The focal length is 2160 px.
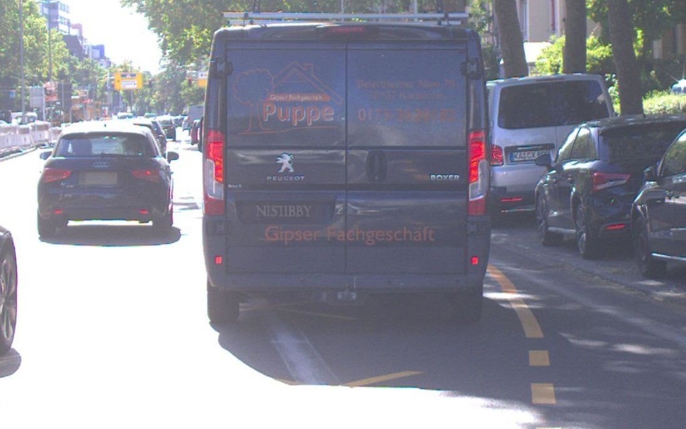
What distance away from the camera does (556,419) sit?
35.5 ft

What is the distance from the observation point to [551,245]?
24969 millimetres

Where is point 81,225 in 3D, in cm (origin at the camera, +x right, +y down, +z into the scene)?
(-358, 16, 2956)

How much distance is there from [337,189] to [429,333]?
1.36 meters

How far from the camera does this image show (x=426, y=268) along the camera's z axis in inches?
582

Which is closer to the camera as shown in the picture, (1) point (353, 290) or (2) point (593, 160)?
(1) point (353, 290)

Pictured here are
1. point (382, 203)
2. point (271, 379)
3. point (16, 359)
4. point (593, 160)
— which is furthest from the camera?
point (593, 160)

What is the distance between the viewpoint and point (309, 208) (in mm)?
14702

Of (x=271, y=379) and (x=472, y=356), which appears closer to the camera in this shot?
(x=271, y=379)

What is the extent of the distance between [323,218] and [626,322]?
2.79 m

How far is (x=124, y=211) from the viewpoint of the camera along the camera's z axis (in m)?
26.8

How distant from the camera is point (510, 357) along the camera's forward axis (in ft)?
45.4

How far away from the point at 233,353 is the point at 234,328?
865mm

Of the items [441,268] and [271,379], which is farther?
[441,268]

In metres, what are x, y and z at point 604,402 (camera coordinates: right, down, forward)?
(1.38, 0.98, 11.52)

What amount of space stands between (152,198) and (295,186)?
12.3 m

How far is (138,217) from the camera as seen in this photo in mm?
26944

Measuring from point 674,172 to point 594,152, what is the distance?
4.05 metres

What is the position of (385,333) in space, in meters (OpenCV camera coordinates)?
(0.30, 0.83, 15.26)

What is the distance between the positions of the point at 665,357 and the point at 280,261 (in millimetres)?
2695

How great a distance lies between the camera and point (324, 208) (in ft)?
48.3

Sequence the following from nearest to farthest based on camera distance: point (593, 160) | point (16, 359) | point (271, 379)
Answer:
point (271, 379) < point (16, 359) < point (593, 160)

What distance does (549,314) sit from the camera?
55.3 ft
